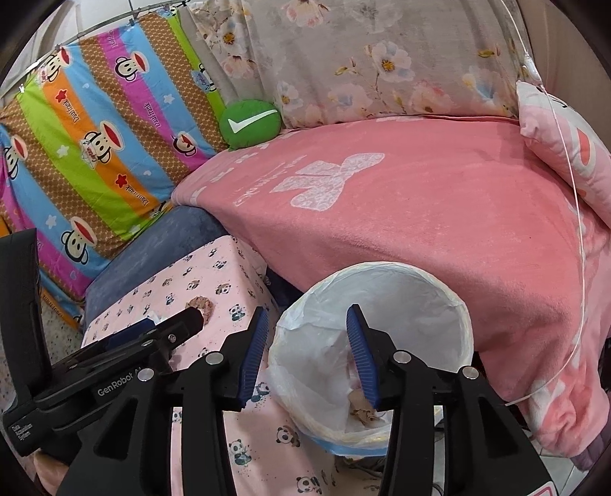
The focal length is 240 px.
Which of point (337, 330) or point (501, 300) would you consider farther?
point (337, 330)

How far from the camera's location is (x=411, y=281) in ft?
1.026

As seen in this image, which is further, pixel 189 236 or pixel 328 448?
pixel 189 236

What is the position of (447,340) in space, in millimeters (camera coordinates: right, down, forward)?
(194, 116, 271)

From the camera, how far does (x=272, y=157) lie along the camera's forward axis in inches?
32.66

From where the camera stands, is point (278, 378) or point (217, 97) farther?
point (217, 97)

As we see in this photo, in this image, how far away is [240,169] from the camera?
0.864 metres

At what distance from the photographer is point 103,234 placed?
2.653ft

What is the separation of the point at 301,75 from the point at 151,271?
3.375 ft

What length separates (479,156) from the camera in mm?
391

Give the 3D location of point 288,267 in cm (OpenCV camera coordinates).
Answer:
(-4.7, 2.7, 59.3)

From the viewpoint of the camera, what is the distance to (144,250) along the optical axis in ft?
2.670

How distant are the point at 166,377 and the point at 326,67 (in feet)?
3.534

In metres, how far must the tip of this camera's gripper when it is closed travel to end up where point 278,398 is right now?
0.169

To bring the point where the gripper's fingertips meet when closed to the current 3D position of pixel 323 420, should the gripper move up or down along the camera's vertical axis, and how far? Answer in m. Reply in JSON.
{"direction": "down", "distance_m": 0.142}

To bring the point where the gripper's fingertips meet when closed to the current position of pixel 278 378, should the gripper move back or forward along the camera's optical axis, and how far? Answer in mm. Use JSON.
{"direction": "forward", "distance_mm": 121}

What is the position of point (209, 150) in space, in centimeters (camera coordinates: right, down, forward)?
(-54.4, -59.3, 114.8)

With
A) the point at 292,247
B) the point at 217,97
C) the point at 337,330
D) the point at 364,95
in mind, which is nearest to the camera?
the point at 337,330

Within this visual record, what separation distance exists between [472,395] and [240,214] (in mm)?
616

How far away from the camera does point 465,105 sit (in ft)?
1.776

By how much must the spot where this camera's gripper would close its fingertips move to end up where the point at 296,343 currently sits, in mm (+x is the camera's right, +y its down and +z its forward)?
(-16, 84, 183)

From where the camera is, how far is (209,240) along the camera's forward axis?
88.3 centimetres

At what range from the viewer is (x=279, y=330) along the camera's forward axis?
302mm

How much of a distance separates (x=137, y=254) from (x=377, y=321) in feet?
3.093

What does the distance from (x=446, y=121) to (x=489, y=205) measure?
523 millimetres

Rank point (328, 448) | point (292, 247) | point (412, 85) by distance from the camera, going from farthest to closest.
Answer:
point (412, 85) → point (292, 247) → point (328, 448)

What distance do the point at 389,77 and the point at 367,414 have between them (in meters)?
1.007
